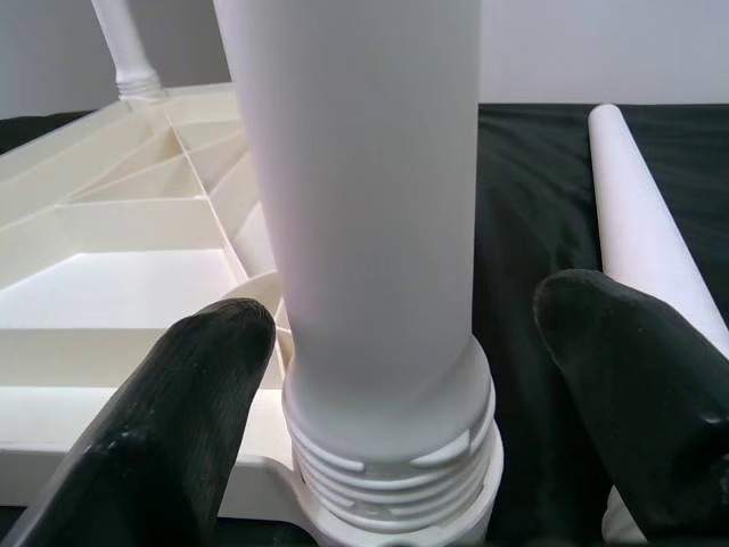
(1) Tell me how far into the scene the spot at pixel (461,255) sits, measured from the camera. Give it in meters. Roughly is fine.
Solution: It's roughly 0.08 m from the lens.
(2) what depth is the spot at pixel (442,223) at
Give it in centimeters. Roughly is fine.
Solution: It's 7 cm away.
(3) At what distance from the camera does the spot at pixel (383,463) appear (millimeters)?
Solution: That's 91 mm.
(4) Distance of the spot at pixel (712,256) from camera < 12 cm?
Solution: No
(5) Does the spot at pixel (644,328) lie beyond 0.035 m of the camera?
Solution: Yes
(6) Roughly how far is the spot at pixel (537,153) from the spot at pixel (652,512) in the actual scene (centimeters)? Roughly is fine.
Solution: Close to 36 cm.
